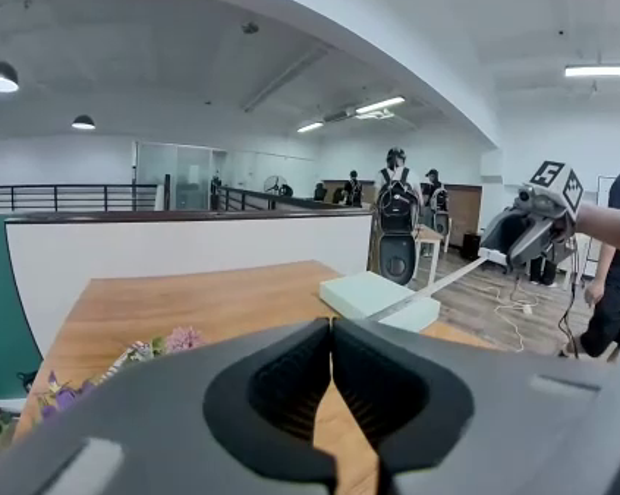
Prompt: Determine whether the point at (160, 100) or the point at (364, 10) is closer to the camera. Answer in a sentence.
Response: Looking at the point at (160, 100) and the point at (364, 10), what sits nearer the lens is the point at (364, 10).

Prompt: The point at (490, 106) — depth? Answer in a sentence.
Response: The point at (490, 106) has a depth from the camera of 2.48 m.

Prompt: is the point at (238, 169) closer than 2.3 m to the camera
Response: no

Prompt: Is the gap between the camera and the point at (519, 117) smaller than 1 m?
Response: no

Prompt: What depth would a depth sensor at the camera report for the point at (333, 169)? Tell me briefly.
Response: The camera depth at the point at (333, 169) is 5.99 m.

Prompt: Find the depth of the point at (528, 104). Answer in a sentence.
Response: The estimated depth of the point at (528, 104) from the camera is 2.41 m.

